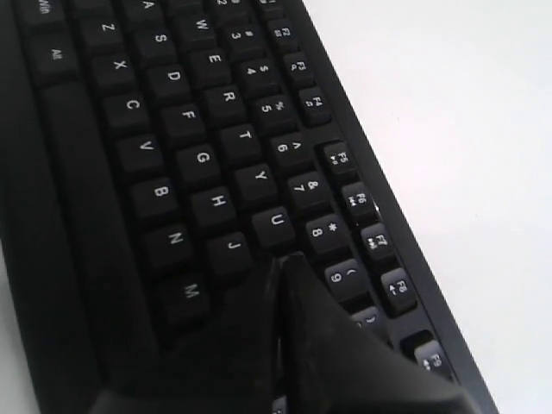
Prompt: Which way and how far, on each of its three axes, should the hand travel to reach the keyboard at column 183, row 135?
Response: Left: 0.037 metres, up: 0.036 metres, forward: 0.062 metres

